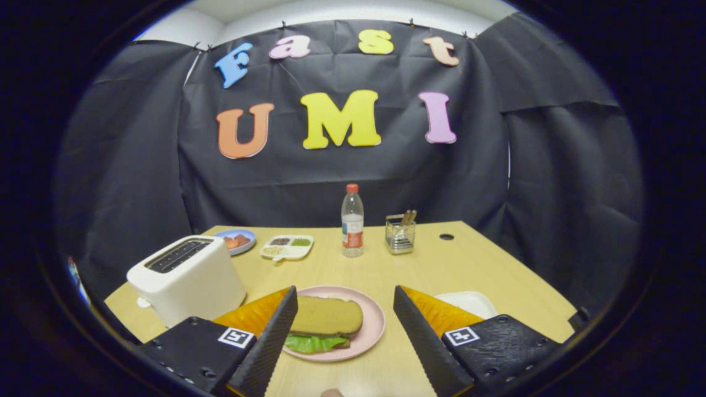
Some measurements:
**The pink plate @ (x=371, y=322) or the white divided dish @ (x=287, y=247): which one is nearer the camera?
[1] the pink plate [2] the white divided dish**
1

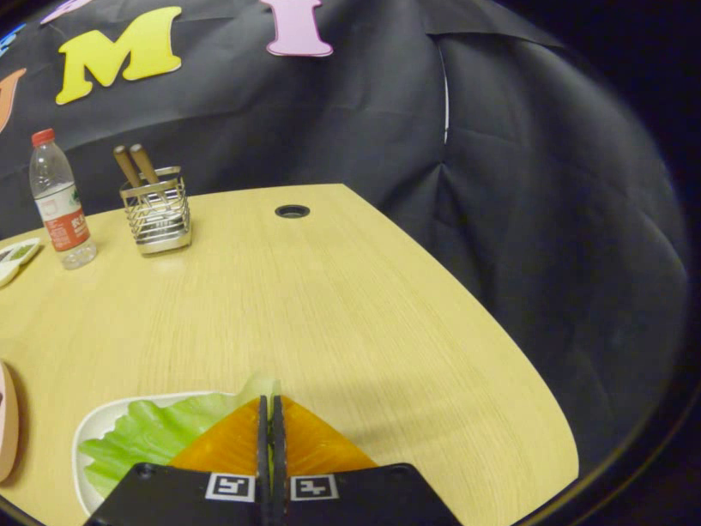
**The bottle @ (x=60, y=199) or the point at (x=449, y=213): which one is nearer the camera?
[1] the point at (x=449, y=213) [2] the bottle @ (x=60, y=199)**
2

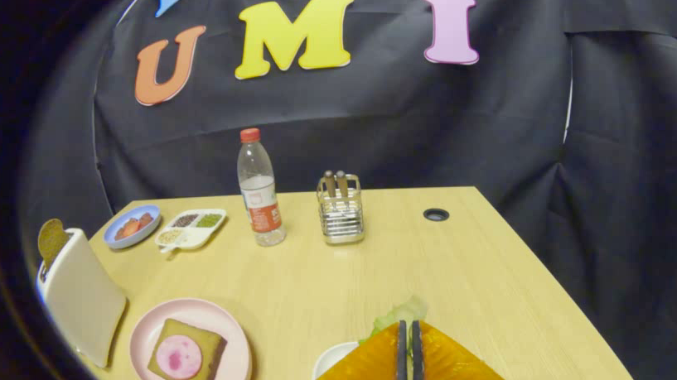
**The pink plate @ (x=235, y=367) or the wooden table @ (x=481, y=277): which one is nearer the camera?
[1] the pink plate [2] the wooden table**
1

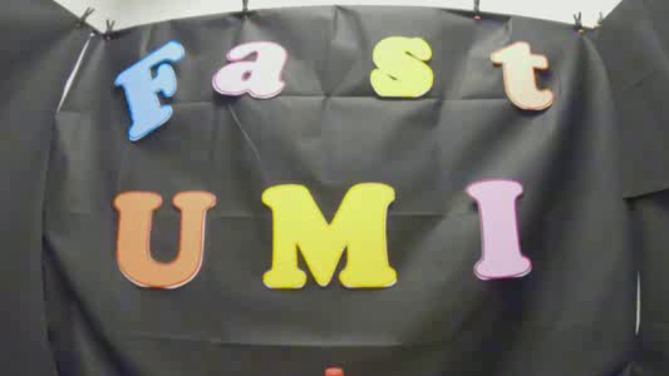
**The point at (x=244, y=54) or the point at (x=236, y=246): which one is nearer the camera?
[1] the point at (x=236, y=246) [2] the point at (x=244, y=54)**
1

